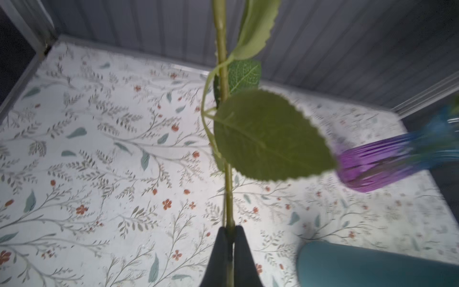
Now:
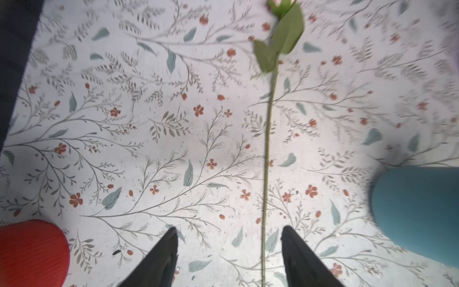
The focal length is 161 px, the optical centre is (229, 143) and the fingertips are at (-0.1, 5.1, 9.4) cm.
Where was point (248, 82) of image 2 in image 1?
[209, 178]
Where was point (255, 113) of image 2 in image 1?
[214, 204]
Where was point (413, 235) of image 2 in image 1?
out of view
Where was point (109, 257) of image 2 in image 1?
out of view
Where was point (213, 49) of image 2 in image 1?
[182, 151]
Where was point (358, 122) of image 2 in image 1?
[284, 207]
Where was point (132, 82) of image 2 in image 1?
[104, 179]
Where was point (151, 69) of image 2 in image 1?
[126, 167]
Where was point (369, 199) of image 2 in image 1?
[296, 269]
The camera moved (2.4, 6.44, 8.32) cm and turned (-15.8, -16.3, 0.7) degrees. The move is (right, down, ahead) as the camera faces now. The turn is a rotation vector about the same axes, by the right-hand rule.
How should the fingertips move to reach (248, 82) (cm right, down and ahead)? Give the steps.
Match in image 1: (209, 178)
Lens distortion: small, but non-square pixels can throw off triangulation
Estimated depth ≈ 25.4 cm
Right of the camera ≈ 3.0 cm
Down from the camera ≈ -9.0 cm
From the fingertips = (right, down, depth) − fingertips = (3.0, -9.0, 25.4) − (-0.1, 5.1, 9.4) = (3.1, -14.1, 16.0) cm
Would closing now pinch that exact spot? no
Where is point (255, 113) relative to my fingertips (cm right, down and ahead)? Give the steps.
Match in image 1: (214, 204)
Lens distortion: small, but non-square pixels can throw off triangulation
Estimated depth ≈ 24.5 cm
Right of the camera ≈ 3.9 cm
Down from the camera ≈ -4.3 cm
From the fingertips = (right, down, depth) − fingertips = (3.9, -4.3, 24.5) − (-0.1, 5.1, 9.4) = (4.0, -9.4, 15.1) cm
Would closing now pinch that exact spot? no
